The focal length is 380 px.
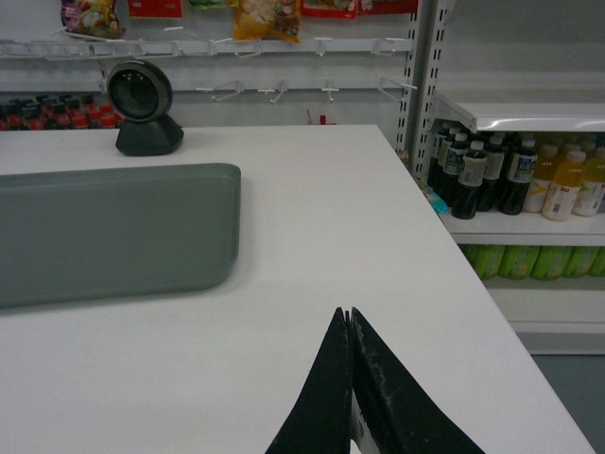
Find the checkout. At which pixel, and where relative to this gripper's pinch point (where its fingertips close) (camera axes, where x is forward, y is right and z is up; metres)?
(378, 246), offset (0.277, 0.060, 0.011)

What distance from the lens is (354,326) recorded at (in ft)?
0.296

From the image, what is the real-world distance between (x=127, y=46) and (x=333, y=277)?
1.051 metres

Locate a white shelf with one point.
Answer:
[520,113]

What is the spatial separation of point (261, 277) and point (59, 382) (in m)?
0.161

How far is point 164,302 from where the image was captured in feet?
1.006

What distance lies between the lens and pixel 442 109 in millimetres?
1057

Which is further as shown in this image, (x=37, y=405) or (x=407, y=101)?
(x=407, y=101)

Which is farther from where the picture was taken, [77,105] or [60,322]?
[77,105]

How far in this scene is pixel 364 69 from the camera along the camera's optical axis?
3.620 ft

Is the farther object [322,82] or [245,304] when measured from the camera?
[322,82]

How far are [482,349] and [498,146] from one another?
898mm

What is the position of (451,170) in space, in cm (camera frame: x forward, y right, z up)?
(105.6, 39.8, 17.8)

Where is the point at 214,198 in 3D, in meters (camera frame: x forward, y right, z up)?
(0.459, -0.115, 0.044)

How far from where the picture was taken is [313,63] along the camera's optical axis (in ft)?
3.579

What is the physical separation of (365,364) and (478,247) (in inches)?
47.80

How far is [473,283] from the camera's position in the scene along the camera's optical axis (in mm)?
328

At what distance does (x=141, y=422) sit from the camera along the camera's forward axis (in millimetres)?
219

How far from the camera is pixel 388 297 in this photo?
1.025 ft

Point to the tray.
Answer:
(114, 232)
